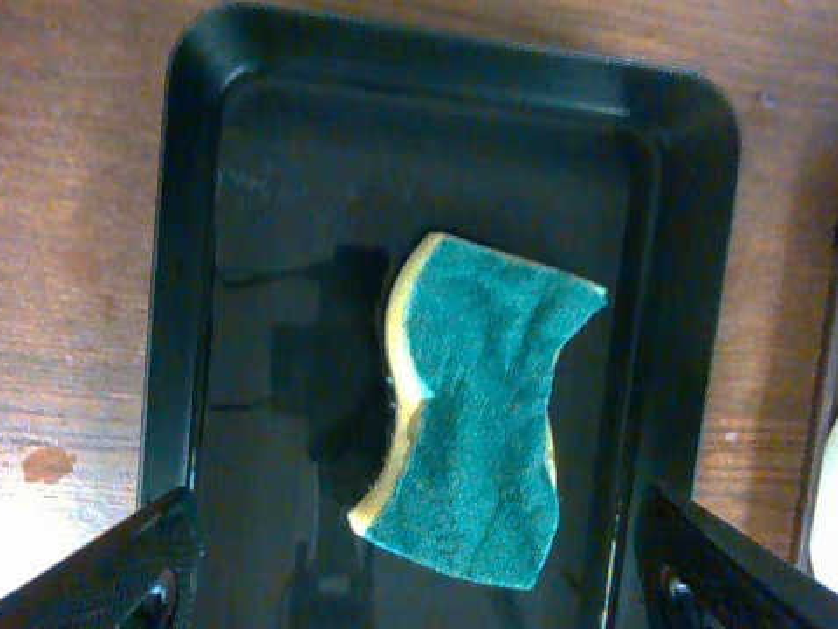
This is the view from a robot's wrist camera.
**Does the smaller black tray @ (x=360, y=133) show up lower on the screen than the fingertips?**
No

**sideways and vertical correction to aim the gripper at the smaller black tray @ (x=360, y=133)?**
2.3 centimeters to the left; 3.9 centimeters up

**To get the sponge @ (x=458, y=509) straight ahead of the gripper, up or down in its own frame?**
Down

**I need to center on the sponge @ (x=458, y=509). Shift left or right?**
Right

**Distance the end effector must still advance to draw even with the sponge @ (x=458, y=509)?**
7.6 centimeters

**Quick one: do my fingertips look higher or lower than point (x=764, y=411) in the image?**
Lower

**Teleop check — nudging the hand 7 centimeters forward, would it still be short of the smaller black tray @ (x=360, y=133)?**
Yes

